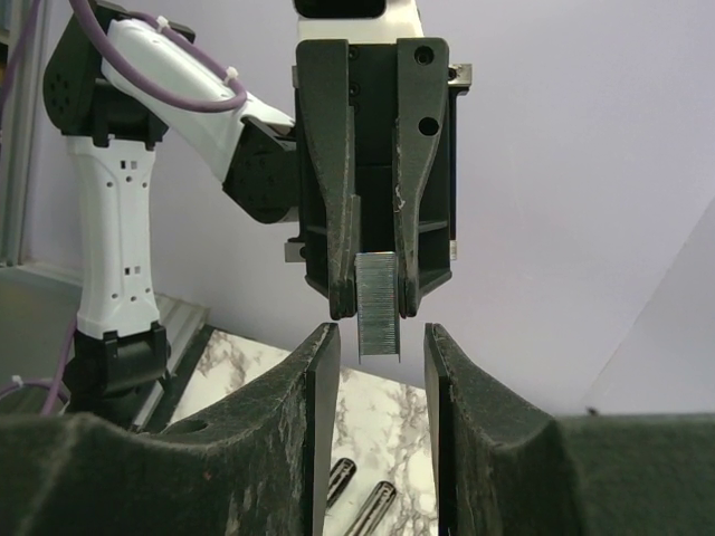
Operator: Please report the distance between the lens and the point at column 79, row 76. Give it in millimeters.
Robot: 426 mm
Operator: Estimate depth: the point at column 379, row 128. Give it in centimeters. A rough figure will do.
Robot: 21 cm
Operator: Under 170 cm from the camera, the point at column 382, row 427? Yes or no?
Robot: yes
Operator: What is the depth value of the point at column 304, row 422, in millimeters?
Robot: 91 mm
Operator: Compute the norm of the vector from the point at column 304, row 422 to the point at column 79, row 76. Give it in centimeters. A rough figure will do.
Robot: 44 cm
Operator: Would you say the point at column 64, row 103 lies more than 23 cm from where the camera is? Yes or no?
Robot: yes
